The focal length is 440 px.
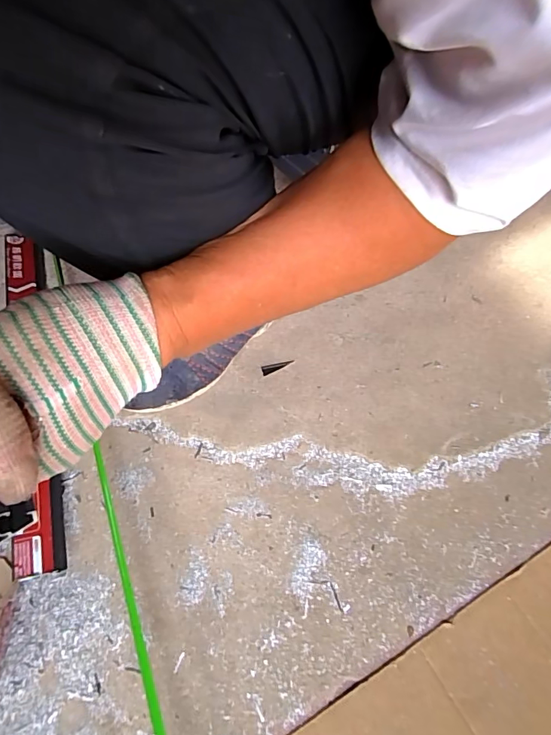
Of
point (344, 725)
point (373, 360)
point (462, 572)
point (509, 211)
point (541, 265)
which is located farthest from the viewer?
point (541, 265)

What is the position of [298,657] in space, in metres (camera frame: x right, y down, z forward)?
(0.022, 0.283, 0.432)

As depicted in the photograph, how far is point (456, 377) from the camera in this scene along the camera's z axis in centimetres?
55.0

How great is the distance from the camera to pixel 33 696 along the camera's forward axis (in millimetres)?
425

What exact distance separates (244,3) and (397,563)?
0.476m

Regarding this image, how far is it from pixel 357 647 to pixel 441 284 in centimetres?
45.6

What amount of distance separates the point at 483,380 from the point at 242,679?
425 mm

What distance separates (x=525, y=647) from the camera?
424 mm

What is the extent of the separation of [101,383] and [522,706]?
469 mm

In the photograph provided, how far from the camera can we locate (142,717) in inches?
16.24

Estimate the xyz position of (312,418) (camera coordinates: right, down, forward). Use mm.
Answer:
(45, 62, 534)

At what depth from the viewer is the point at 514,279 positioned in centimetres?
61.6

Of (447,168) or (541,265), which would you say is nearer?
(447,168)

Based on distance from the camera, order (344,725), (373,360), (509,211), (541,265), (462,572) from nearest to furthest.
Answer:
1. (509,211)
2. (344,725)
3. (462,572)
4. (373,360)
5. (541,265)

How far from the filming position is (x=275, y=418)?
53.6 cm

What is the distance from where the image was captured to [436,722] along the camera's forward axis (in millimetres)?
398

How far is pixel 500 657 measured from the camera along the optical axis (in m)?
0.420

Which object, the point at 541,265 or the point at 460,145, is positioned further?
the point at 541,265

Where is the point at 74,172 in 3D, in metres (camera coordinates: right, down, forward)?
(-0.078, -0.076, 0.172)

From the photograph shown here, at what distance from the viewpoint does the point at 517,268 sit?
0.625 metres

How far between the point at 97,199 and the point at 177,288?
0.059 m

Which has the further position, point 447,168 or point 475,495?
point 475,495

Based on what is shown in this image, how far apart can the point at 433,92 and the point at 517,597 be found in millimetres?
464
